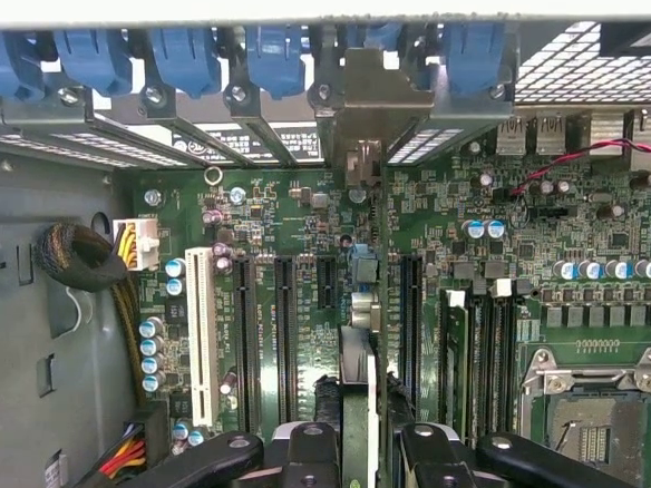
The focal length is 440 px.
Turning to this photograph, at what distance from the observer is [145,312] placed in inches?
8.59

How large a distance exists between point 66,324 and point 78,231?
3.8 cm

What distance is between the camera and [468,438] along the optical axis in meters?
0.22

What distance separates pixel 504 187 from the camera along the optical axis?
0.691 ft

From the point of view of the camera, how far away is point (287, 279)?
216mm

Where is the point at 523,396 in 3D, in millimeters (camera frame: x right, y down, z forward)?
(100, 77, 216)

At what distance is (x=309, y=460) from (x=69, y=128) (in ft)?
0.33

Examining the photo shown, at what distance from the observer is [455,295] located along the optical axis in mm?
197

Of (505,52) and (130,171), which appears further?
(130,171)

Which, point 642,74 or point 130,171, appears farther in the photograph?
point 130,171

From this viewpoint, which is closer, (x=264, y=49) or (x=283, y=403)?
(x=264, y=49)

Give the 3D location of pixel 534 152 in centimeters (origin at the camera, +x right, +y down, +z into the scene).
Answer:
(9.5, -4.2, 19.7)

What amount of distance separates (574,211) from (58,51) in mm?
213

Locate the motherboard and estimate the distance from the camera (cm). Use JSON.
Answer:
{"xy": [313, 309], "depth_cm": 21.7}

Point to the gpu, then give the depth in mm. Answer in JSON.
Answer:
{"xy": [357, 429], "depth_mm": 137}

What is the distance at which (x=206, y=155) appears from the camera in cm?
18.2

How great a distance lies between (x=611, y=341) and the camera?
0.703 ft

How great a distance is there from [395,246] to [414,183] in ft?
0.10

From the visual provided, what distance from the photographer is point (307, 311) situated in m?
0.22
